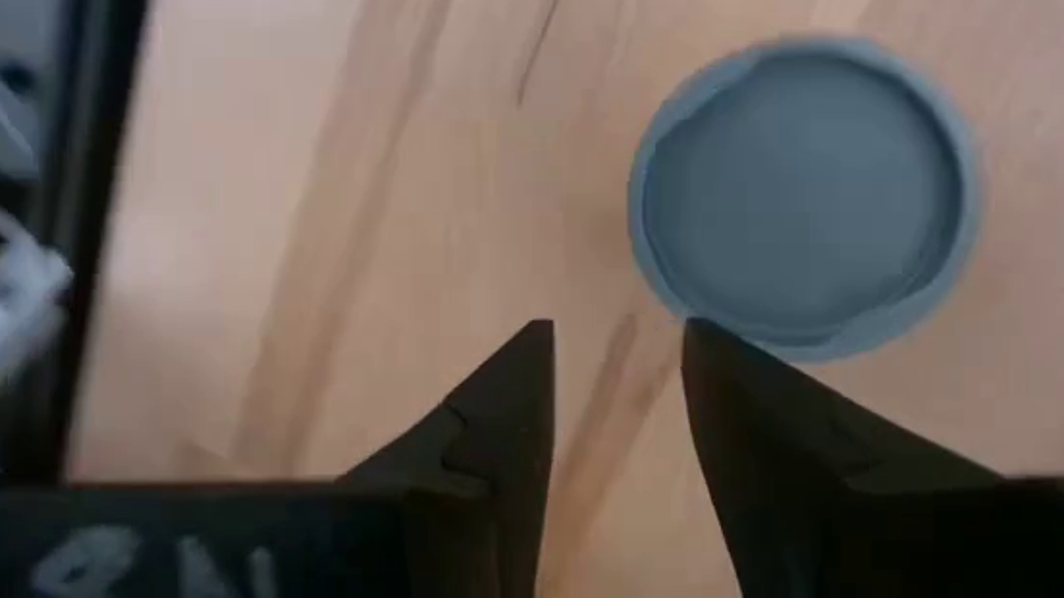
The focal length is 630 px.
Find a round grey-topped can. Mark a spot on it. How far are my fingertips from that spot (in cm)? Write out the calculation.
Where the fingertips would meet: pixel (620, 355), depth ≈ 10.9 cm
Round grey-topped can: pixel (804, 186), depth ≈ 11.6 cm
Ahead = object depth − fingertip depth = 11.6 − 10.9 = 0.7 cm
Right of the fingertips ≈ 3.5 cm
Down from the fingertips ≈ -3.0 cm
Straight-line distance = √(ahead² + right² + down²) = √(0.7² + 3.5² + (-3.0)²) = 4.7 cm
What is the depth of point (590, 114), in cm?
15.5
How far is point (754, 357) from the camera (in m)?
0.088
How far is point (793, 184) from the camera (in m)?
0.116
